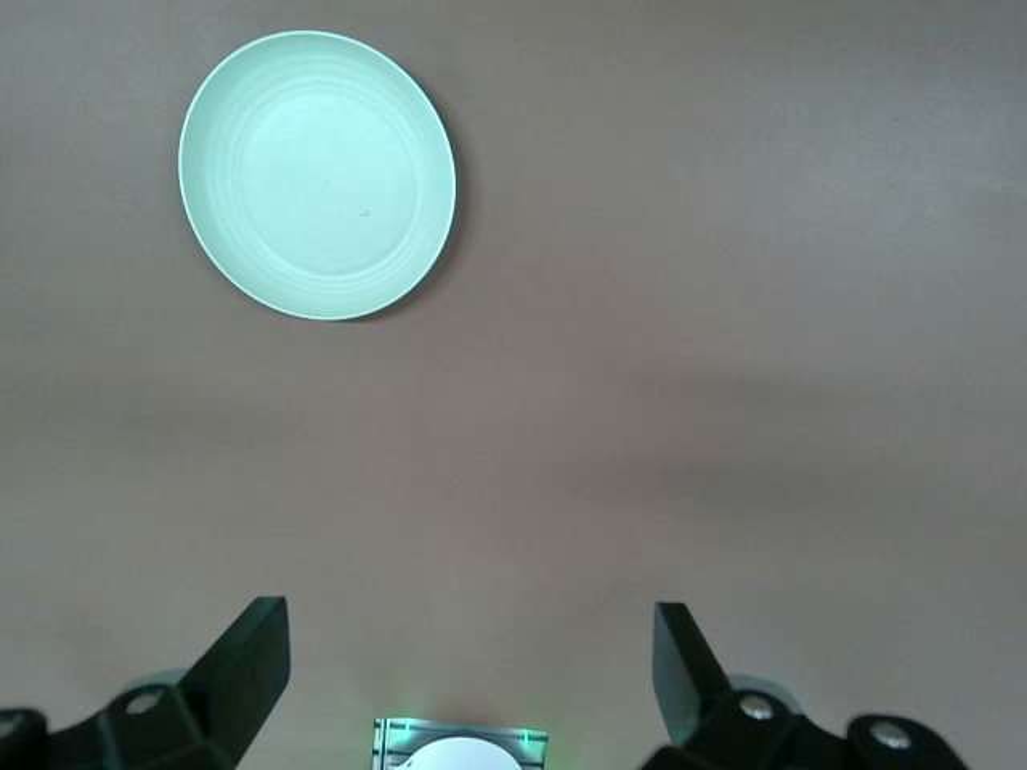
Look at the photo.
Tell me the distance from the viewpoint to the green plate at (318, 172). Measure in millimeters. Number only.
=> 525
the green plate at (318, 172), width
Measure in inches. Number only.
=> 8.9
